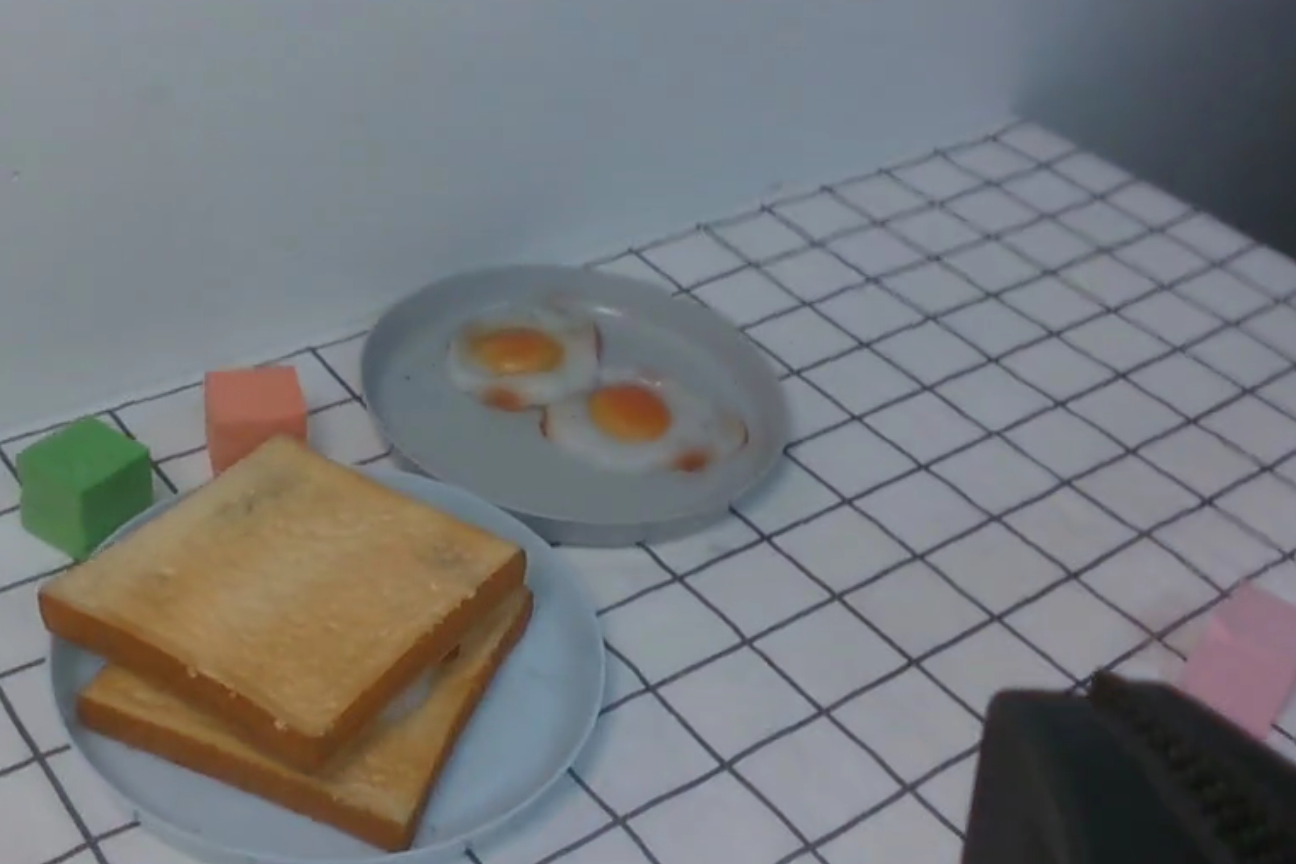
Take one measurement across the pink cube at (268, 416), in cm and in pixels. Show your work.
Physical span ≈ 3.8 cm
Endpoints: (207, 422), (305, 413)
Span in the image = √((305 − 207)² + (422 − 413)²) = 98 px
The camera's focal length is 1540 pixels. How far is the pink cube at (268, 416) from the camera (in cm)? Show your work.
Distance from the camera = focal length × physical span ÷ span in the image = 1540 × 3.8 ÷ 98 = 59.7 cm
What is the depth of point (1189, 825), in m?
0.097
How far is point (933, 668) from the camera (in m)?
0.576
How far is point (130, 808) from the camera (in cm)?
46.8
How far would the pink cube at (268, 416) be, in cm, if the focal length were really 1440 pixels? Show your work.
Distance from the camera = focal length × physical span ÷ span in the image = 1440 × 3.8 ÷ 98 = 55.8 cm
